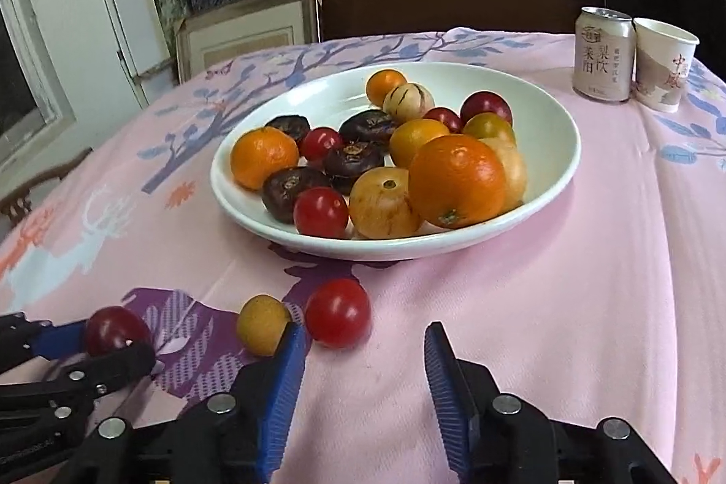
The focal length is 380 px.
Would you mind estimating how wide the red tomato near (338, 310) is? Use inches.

1.1 inches

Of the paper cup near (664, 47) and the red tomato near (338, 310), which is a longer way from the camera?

the paper cup

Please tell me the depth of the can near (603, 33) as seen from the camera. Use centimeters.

26.1 centimeters

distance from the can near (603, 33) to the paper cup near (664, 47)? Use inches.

2.5 inches

